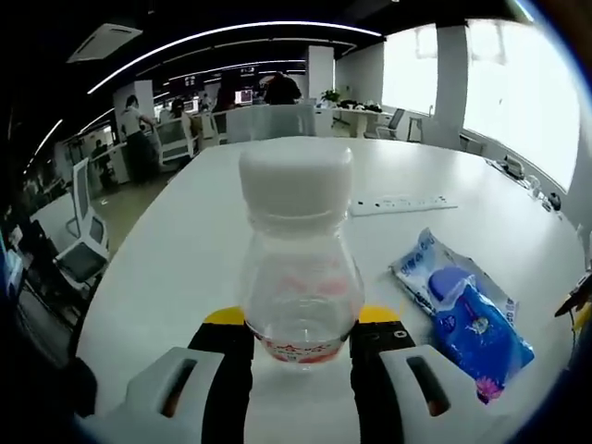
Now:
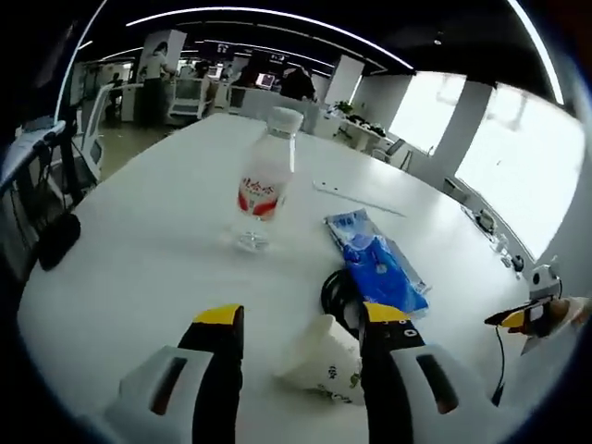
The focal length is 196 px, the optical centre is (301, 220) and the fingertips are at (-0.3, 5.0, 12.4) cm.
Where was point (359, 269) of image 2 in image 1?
[457, 339]
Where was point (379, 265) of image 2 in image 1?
[478, 321]
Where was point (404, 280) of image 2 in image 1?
[508, 330]
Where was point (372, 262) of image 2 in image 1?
[468, 319]
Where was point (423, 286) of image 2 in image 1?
[511, 305]
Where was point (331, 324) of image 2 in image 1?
out of view
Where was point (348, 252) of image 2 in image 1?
[438, 318]
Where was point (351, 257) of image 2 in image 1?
[445, 326]
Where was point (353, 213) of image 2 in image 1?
[420, 243]
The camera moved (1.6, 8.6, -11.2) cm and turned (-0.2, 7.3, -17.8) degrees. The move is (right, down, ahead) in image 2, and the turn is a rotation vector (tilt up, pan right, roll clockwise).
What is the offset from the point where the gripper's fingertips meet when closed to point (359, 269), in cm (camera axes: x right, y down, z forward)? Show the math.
Same point in image 1: (457, 339)
Lens distortion: too large to triangulate
Estimated depth ≈ 23.9 cm
Right of the camera ≈ 7.4 cm
Down from the camera ≈ 6.4 cm
Offset = (right, down, depth) - fingertips = (7.4, 6.4, 23.9) - (-0.3, 5.0, 12.4) = (7.7, 1.4, 11.5) cm
Between the fingers? no
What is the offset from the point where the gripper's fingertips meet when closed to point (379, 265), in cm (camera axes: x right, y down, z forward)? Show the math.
Same point in image 1: (478, 321)
Lens distortion: too large to triangulate
Estimated depth ≈ 24.2 cm
Right of the camera ≈ 10.4 cm
Down from the camera ≈ 6.1 cm
Offset = (right, down, depth) - fingertips = (10.4, 6.1, 24.2) - (-0.3, 5.0, 12.4) = (10.7, 1.1, 11.8) cm
Between the fingers? no
